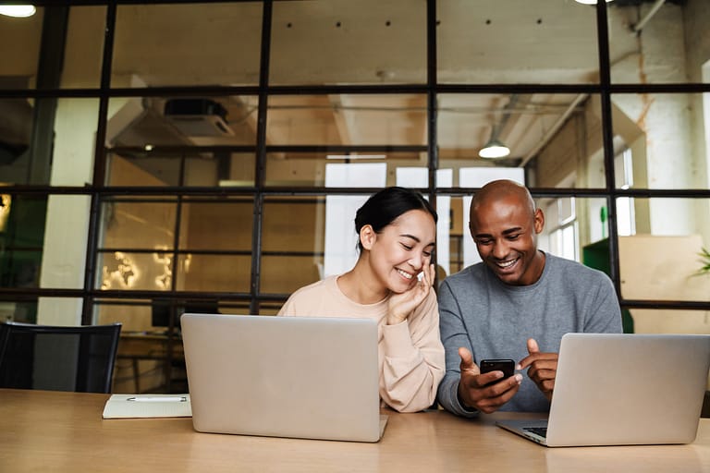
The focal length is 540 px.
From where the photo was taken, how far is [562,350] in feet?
3.09

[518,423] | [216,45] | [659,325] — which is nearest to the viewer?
[518,423]

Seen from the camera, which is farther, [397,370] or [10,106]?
[10,106]

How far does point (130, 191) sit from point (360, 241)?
1577 mm

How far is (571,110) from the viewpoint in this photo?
272 centimetres

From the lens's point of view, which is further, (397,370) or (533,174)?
(533,174)

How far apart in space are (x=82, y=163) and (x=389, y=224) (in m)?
1.95

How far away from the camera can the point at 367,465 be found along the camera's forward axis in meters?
0.87

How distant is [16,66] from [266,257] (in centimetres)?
174

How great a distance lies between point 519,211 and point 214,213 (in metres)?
1.68

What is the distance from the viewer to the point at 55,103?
2.87 metres

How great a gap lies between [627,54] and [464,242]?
3.91ft

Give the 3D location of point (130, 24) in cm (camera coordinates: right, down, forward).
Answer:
(-121, -114, 289)

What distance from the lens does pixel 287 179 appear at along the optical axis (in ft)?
8.92

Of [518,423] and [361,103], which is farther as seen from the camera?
[361,103]

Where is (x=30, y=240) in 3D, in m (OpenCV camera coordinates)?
(-1.69, 0.02, 2.80)

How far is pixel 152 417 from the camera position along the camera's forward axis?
120cm

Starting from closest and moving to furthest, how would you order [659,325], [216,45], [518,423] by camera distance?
1. [518,423]
2. [659,325]
3. [216,45]

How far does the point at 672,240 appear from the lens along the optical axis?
244 cm

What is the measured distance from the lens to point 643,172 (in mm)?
2523

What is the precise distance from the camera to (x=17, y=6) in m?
2.91

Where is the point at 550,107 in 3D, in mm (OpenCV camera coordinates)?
(992, -654, 2719)

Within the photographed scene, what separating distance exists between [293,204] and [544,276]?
1391mm
